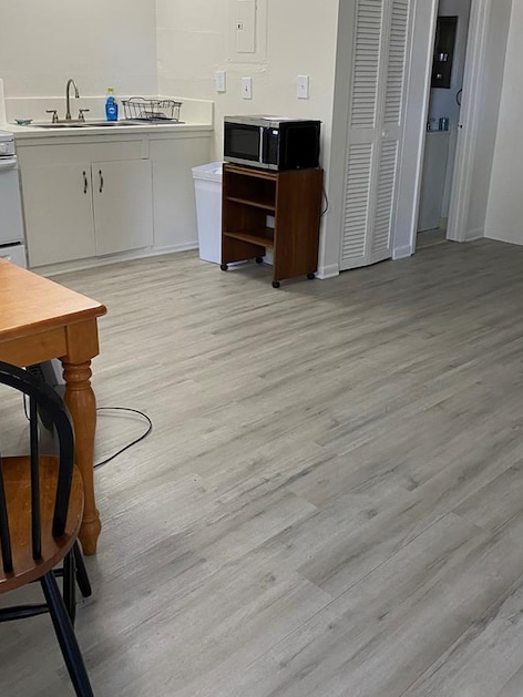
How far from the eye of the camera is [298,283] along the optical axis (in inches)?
180

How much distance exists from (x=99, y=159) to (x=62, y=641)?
3622 mm

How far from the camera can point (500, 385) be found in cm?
319

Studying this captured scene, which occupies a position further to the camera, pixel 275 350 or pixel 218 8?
pixel 218 8

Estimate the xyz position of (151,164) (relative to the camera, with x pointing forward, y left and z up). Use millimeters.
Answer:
(4846, 752, 1256)

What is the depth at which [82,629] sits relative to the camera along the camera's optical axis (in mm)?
1812

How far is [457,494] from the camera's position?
238 cm

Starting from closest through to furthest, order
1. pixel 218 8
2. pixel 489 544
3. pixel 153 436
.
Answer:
pixel 489 544 < pixel 153 436 < pixel 218 8

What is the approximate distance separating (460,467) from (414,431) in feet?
0.89

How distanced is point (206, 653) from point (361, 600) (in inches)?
17.2

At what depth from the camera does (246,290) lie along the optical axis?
4376 millimetres

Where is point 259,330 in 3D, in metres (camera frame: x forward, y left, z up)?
(3.73, 0.01, 0.09)

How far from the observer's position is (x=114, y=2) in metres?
5.03

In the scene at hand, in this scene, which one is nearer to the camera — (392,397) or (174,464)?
(174,464)

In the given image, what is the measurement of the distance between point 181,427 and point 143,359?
683 mm

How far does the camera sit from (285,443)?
267cm

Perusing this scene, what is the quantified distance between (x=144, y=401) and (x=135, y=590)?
1105mm

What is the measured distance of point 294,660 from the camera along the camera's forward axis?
1.73m

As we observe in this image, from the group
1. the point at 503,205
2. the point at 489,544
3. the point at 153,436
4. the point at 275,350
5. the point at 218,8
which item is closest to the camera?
the point at 489,544

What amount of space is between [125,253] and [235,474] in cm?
283

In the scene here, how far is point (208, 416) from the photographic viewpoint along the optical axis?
285 centimetres

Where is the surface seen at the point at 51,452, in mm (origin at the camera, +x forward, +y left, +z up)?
(2531, 730, -360)

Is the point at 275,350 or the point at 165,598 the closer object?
the point at 165,598
